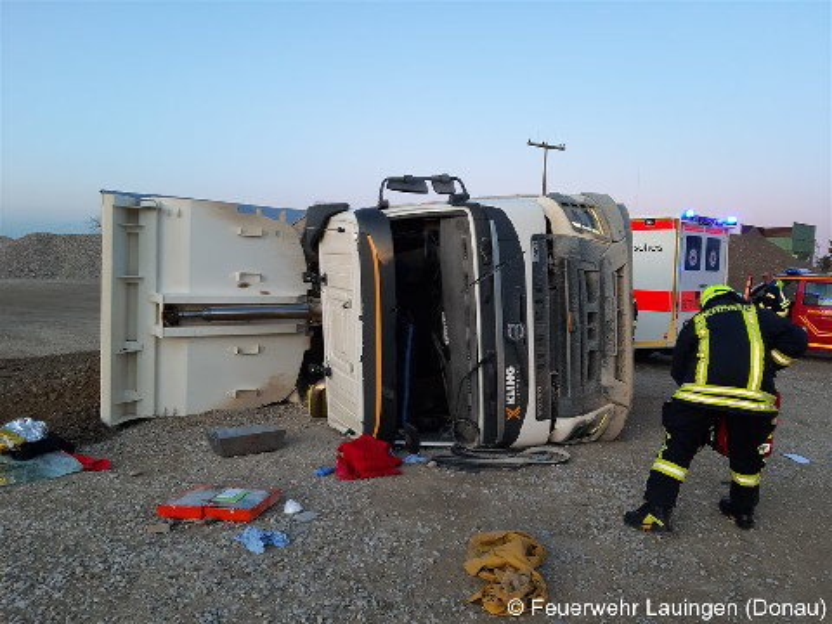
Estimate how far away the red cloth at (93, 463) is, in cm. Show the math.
Edge pixels: (72, 456), (110, 463)
True size ≈ 28.6 cm
Size in pixels = √((110 − 72)² + (463 − 456)²) = 39 px
Focal length ≈ 710 px
Distance from the camera = focal length × true size ÷ size in pixels = 710 × 28.6 ÷ 39 = 520.7 cm
